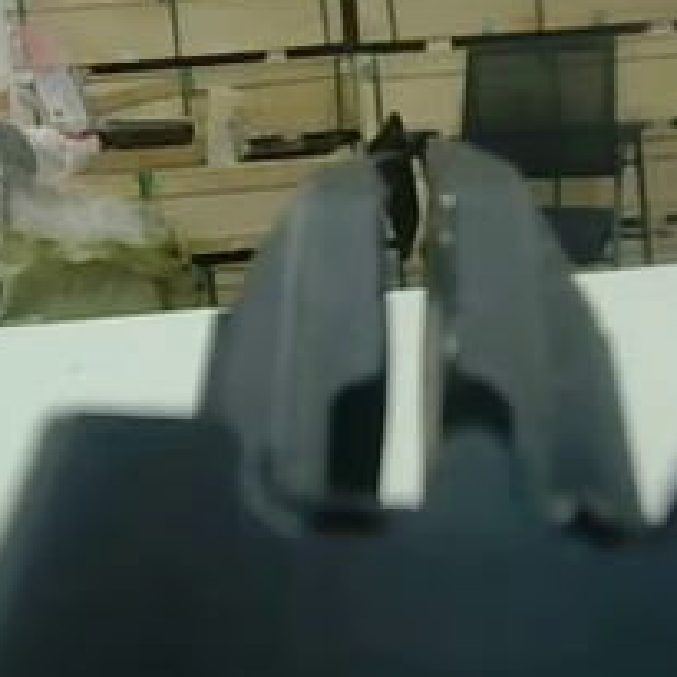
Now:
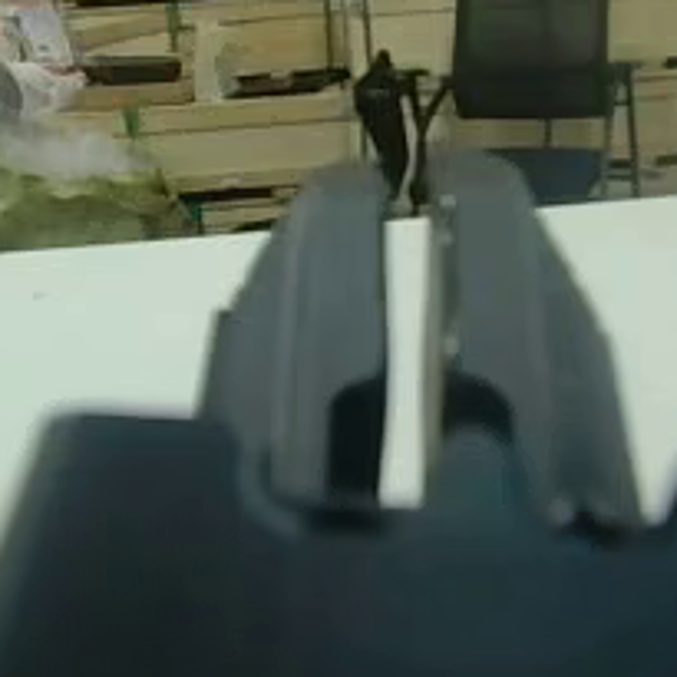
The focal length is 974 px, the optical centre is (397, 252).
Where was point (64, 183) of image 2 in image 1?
[78, 246]
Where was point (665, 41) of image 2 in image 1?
[672, 101]
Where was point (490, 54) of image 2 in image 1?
[499, 115]
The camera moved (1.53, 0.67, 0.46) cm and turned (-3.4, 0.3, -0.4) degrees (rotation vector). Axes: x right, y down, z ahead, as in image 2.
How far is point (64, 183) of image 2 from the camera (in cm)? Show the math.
Same point in image 1: (78, 246)
Lens distortion: small
Without the rotation = (78, 246) rotated by (3.4, -0.3, 0.4) degrees = (72, 186)
Shift in x = 72 - 64 = 8 px, too small to triangulate
Estimated depth ≈ 216.7 cm
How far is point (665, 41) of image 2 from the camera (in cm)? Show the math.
Same point in image 1: (672, 101)
Lens distortion: small
Without the rotation = (672, 101) rotated by (3.4, -0.3, 0.4) degrees = (671, 43)
Shift in x = 671 - 665 = 6 px, too small to triangulate
Estimated depth ≈ 266.3 cm
